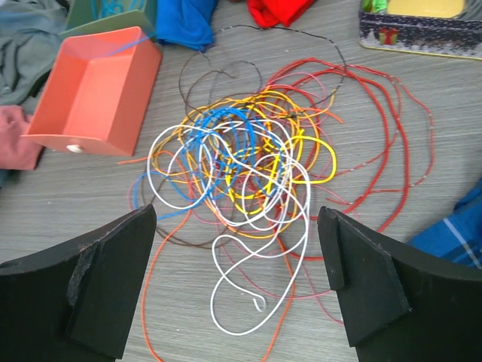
Looking at the soft blue cloth at [183, 23], you'd find the gripper off to the right in this shot.
To sit at the horizontal centre of the frame, the blue checked cloth at [453, 239] should move left.
Compared with the soft blue cloth at [183, 23], the blue checked cloth at [453, 239] is, in distance from the camera, closer.
